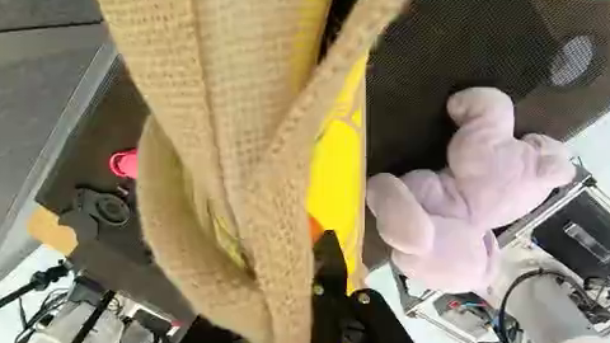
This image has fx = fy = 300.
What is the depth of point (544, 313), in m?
0.619
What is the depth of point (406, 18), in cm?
42.0
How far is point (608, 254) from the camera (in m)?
0.698
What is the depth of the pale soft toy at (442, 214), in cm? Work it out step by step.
Physical size: about 23.3 cm
Edges: (398, 266), (512, 135)
Apparent size = sqrt((512 - 398)^2 + (266 - 135)^2) = 174 px
Depth = focal length * physical size / apparent size = 300 * 23.3 / 174 = 40.2 cm
